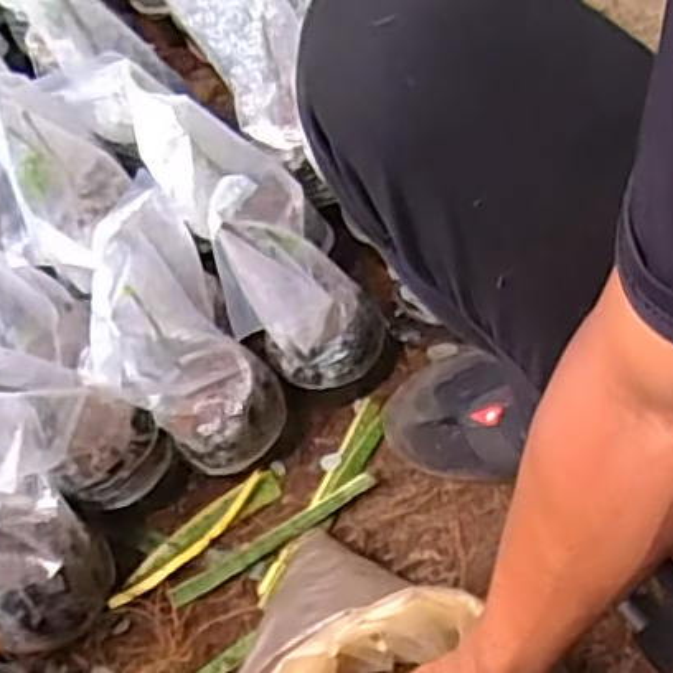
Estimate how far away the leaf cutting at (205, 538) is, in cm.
72.0
